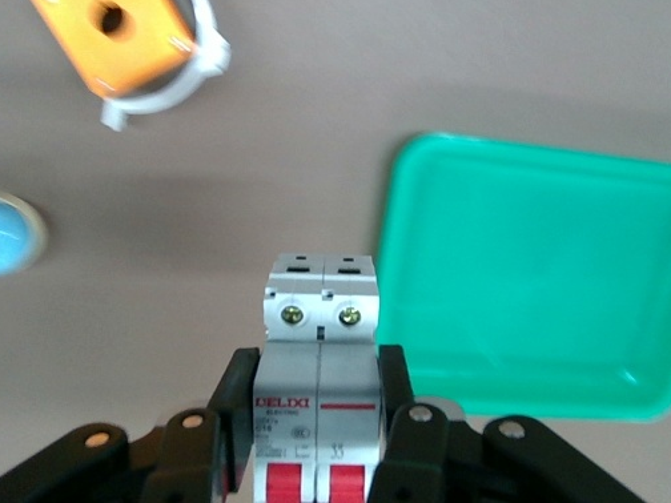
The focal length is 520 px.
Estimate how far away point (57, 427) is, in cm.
47.4
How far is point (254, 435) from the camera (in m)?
0.137
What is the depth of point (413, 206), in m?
0.456
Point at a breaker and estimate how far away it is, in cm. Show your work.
Pixel: (317, 383)
Edges: (256, 378), (378, 378)
Apparent size = 378 - 256 = 122 px
Actual size ≈ 3.4 cm
Distance = focal length · actual size / apparent size = 520 · 3.4 / 122 = 14.5 cm
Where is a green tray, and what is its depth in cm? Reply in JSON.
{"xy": [551, 277], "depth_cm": 49.2}
